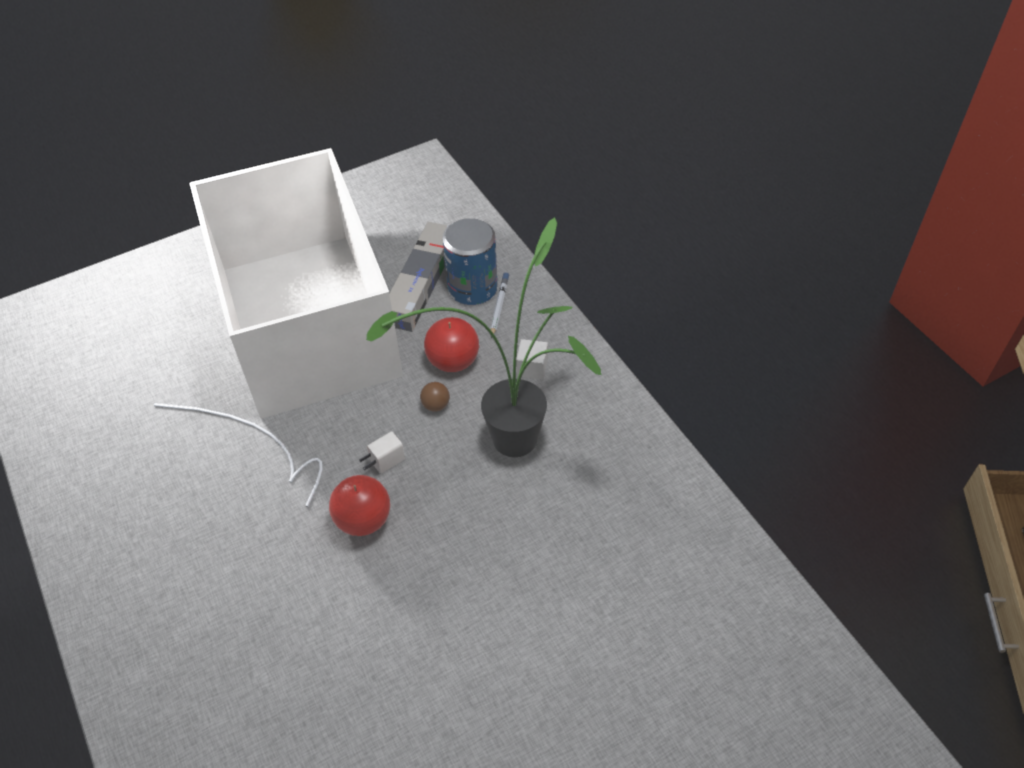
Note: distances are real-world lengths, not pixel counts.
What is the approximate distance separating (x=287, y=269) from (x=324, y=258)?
58 millimetres

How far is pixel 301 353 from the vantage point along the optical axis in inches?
49.96

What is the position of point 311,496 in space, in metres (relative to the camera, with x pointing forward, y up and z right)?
(1.254, -0.142, -0.253)

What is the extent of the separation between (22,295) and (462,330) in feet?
2.25

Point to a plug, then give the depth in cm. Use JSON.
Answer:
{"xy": [384, 453], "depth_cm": 125.1}

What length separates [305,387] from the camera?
132.0cm

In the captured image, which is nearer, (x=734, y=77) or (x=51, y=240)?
(x=51, y=240)

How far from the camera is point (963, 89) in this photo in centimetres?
292.2

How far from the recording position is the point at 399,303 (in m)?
1.41

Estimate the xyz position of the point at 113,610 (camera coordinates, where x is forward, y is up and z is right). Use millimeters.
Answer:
(1167, -266, -468)

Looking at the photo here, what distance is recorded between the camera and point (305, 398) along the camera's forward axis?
1.34m

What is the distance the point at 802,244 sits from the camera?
2.54 metres

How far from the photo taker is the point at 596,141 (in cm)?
280.8

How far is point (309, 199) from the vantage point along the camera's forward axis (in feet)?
4.80

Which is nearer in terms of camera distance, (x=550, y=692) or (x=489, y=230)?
(x=550, y=692)

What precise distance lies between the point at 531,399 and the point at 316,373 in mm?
289

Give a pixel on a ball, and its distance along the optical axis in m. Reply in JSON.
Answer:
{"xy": [434, 396], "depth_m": 1.307}

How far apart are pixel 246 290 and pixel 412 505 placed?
46.0 centimetres

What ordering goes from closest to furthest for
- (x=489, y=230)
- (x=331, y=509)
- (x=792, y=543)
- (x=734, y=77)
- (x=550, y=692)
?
(x=550, y=692) < (x=331, y=509) < (x=489, y=230) < (x=792, y=543) < (x=734, y=77)
